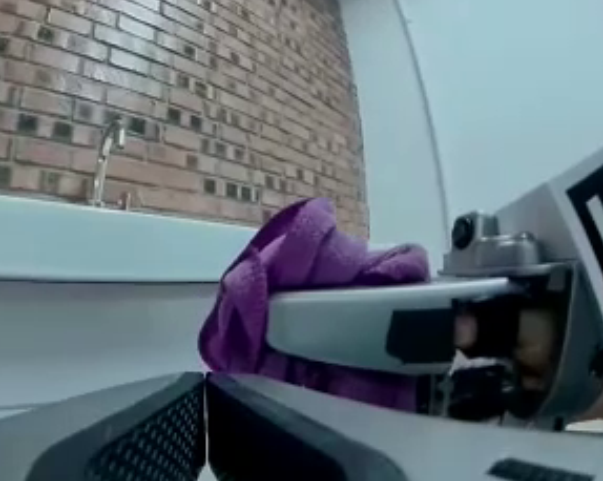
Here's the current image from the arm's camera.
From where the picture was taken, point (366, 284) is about 5 inches away.
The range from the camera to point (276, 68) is 45 inches.
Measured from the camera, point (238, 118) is 38 inches away.
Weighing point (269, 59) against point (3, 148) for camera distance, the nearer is point (3, 148).
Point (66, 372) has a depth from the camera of 7 inches.
